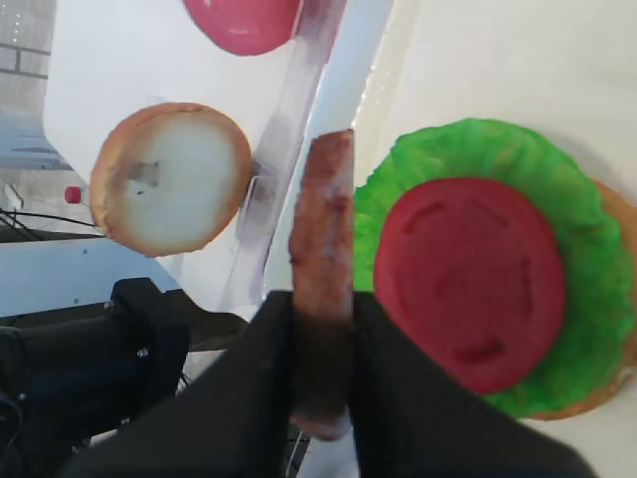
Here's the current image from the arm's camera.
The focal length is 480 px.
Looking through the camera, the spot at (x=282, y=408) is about 9.3 cm away.
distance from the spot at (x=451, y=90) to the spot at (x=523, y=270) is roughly 9.4 cm
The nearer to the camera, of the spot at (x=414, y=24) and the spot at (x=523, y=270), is the spot at (x=523, y=270).
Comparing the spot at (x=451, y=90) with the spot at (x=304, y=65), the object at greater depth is the spot at (x=304, y=65).
